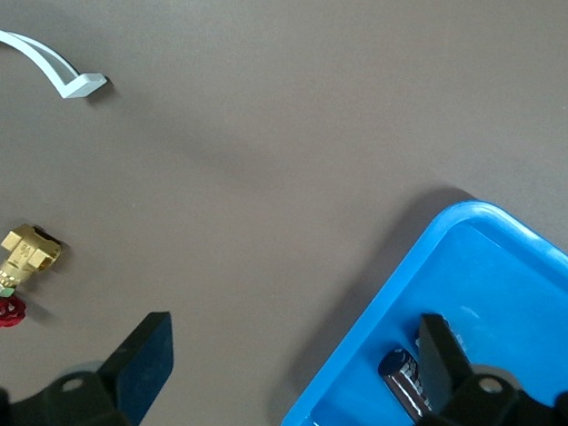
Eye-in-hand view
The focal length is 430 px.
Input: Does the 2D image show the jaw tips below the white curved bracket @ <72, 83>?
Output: Yes.
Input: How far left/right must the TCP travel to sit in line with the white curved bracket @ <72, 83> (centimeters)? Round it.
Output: Should be 17 cm left.
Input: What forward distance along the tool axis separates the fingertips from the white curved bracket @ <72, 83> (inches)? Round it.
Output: Close to 6 in.
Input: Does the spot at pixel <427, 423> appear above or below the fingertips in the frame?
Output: In the frame, the spot at pixel <427, 423> is below the fingertips.
